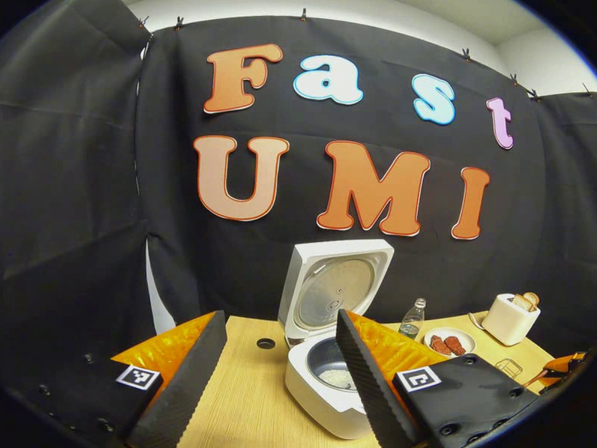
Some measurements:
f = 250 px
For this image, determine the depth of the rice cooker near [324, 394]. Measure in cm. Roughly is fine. 31 cm
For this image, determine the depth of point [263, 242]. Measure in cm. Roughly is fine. 81 cm
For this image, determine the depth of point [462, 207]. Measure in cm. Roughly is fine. 74 cm
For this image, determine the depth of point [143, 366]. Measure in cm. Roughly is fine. 7 cm
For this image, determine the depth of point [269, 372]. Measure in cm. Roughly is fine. 51 cm
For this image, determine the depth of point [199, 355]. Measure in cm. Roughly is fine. 9 cm
